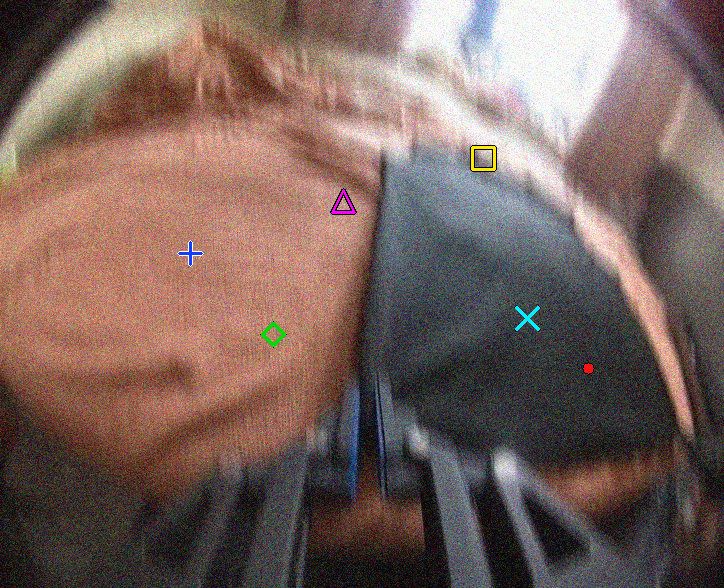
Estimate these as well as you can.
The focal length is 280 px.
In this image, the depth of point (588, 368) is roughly 0.183 m.
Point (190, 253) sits 0.155 m from the camera.
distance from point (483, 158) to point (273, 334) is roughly 0.602 m
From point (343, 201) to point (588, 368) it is 0.272 m.
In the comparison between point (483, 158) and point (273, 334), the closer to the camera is point (273, 334).
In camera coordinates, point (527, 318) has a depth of 0.198 m.
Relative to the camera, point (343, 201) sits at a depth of 0.239 m.
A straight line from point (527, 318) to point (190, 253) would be 0.256 m long.
